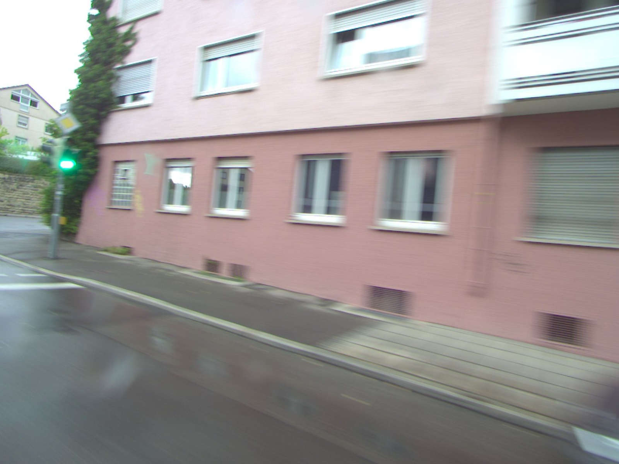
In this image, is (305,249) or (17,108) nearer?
(305,249)

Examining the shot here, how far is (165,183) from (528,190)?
9790 millimetres

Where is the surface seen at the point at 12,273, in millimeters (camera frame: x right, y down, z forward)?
(-6416, 877, 8672)

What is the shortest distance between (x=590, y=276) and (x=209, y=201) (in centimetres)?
872

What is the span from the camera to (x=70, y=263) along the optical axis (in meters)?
10.4

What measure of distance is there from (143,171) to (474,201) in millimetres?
9926

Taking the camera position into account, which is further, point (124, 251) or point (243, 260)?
point (124, 251)

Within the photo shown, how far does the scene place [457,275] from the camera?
22.3ft

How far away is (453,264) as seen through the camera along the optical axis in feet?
22.5

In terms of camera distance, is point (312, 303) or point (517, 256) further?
point (312, 303)

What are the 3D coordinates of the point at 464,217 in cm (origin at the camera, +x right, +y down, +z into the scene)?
(284, -25, 682)

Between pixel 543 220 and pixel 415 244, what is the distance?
220cm

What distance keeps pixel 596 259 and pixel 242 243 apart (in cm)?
739

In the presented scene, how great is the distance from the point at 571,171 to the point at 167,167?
1033 cm

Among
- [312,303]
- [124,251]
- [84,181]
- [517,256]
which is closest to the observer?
[517,256]

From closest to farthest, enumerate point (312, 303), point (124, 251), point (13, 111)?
point (312, 303), point (124, 251), point (13, 111)

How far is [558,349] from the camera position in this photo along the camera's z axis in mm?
5819

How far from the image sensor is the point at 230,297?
7.72 metres

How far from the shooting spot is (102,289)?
7.68 m

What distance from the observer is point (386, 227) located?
25.5 feet

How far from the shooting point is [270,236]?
9.28 meters

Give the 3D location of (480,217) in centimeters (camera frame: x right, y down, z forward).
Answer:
(304, -24, 663)

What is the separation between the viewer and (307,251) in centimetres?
867
